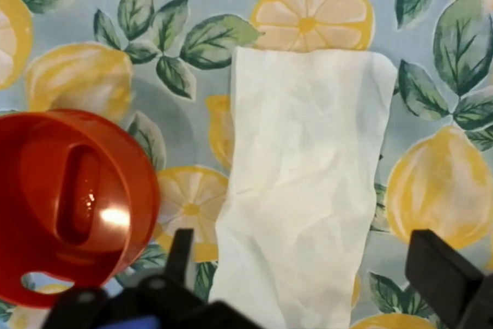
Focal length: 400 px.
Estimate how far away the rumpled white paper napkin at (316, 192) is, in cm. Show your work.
Physical span ≈ 9.7 cm
Edges: (229, 184), (375, 199)
Span in the image = √((375 − 229)² + (199 − 184)²) = 147 px
Distance from the camera = focal length × physical span ÷ span in the image = 400 × 9.7 ÷ 147 = 26.4 cm
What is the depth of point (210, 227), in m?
0.294
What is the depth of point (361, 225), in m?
0.263
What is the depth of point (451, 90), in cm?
25.7
